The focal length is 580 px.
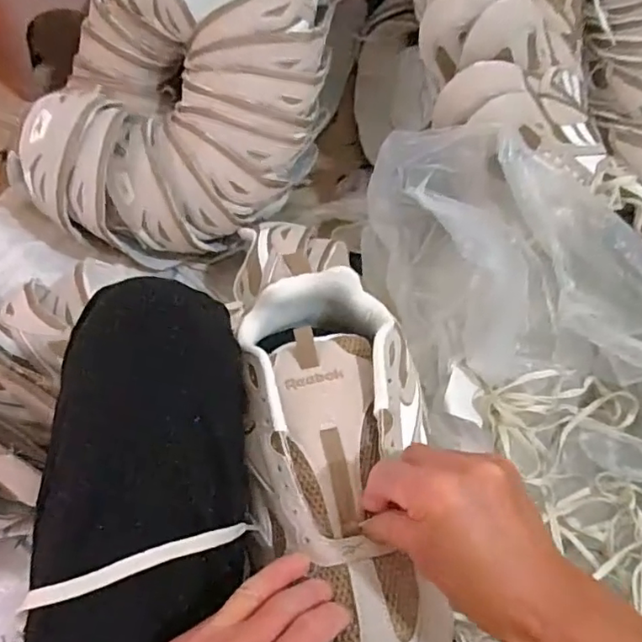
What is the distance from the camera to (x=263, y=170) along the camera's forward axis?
2.224 ft

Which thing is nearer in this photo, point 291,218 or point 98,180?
point 98,180

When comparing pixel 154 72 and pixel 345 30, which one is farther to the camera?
pixel 345 30

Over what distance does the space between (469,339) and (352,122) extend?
1.457ft

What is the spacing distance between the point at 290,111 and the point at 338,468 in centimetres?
47.1

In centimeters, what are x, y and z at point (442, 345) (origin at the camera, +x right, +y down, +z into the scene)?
(13.2, 3.0, 65.5)

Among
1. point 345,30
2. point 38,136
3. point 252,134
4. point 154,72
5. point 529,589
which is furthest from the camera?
point 345,30

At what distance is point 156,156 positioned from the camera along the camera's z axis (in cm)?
64.8

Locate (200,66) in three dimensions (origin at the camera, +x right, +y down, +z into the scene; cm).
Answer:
(-13.6, -27.8, 66.1)

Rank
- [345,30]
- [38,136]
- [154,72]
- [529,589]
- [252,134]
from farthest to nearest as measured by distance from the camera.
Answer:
[345,30] → [154,72] → [252,134] → [38,136] → [529,589]

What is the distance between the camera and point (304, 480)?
12.42 inches

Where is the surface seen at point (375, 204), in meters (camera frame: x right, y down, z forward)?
(0.056, -0.123, 0.650)

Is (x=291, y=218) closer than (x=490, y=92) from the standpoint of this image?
No

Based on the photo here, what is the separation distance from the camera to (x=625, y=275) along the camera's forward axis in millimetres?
638

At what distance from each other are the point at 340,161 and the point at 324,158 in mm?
24

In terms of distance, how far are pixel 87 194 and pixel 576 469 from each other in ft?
2.09

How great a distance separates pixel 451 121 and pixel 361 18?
0.32 m

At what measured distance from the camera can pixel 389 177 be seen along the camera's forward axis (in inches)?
25.15

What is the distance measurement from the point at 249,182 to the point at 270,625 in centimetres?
51.4

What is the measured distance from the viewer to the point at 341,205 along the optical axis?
2.573ft

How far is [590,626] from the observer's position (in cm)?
23.5

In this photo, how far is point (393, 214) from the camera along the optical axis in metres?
0.65

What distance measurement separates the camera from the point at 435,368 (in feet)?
2.17
